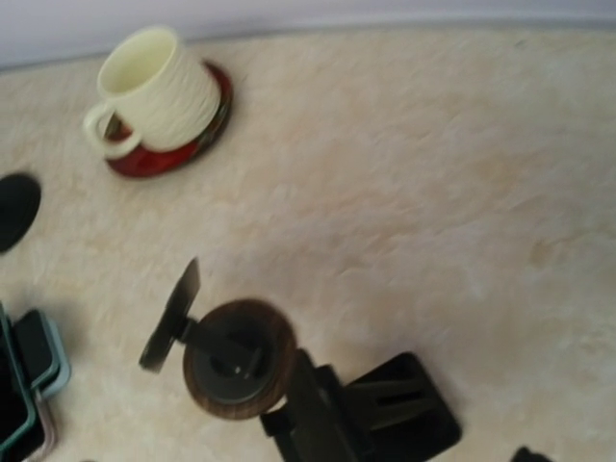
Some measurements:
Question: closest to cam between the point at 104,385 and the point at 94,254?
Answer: the point at 104,385

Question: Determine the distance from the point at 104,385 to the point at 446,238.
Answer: about 12.2 inches

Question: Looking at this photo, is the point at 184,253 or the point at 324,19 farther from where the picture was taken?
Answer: the point at 324,19

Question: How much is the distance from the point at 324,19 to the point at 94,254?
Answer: about 14.0 inches

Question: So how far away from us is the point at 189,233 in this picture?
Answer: about 17.4 inches

